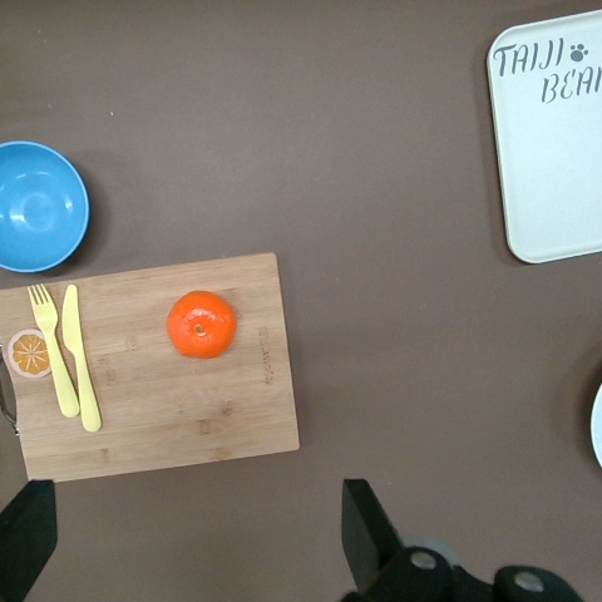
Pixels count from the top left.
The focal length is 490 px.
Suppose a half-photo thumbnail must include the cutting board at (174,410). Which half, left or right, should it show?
Left.
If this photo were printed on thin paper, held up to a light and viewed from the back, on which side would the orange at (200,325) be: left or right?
Right.
